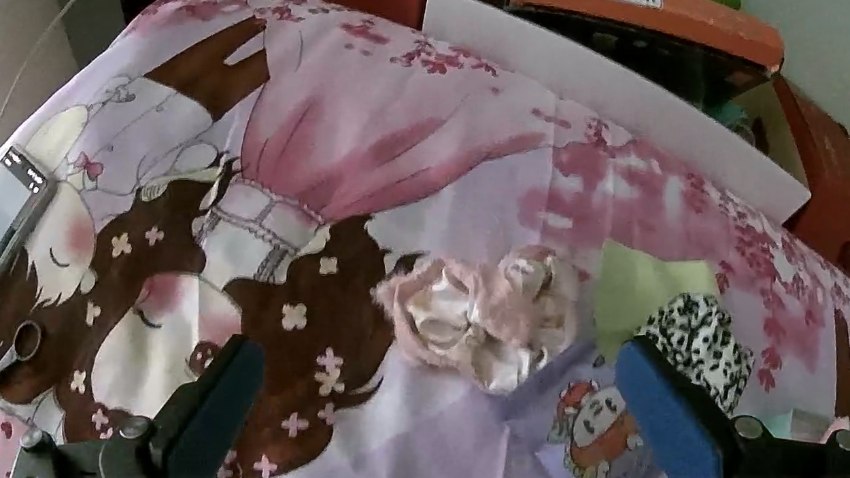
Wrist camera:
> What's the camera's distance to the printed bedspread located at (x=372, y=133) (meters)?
0.254 m
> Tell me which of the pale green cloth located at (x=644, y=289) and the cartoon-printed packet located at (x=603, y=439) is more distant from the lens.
the pale green cloth
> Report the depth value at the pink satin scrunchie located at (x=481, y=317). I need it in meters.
0.165 m
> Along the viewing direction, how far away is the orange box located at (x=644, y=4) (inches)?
10.2 in
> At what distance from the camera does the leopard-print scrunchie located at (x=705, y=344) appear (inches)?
6.3 in
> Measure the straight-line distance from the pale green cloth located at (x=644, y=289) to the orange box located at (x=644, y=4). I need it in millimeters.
210 mm
